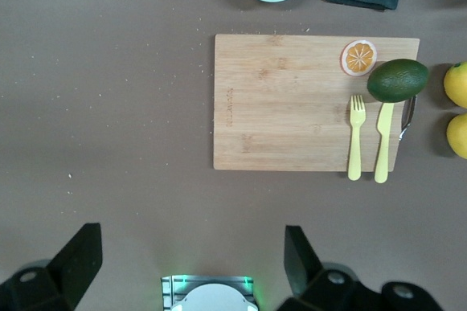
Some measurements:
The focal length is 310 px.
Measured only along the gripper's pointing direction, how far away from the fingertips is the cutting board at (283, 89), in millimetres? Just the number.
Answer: 363
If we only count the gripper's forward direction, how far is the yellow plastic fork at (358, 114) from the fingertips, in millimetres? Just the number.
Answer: 356
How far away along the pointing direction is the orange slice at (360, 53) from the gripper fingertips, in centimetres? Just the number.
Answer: 34.5
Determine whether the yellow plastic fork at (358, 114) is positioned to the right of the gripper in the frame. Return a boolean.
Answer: True
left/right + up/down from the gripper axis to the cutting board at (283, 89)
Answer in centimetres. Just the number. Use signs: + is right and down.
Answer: (+12.5, -6.8)
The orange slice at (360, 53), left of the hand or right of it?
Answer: right
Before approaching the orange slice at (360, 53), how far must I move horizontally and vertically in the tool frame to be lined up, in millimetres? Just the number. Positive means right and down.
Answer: (+244, -126)
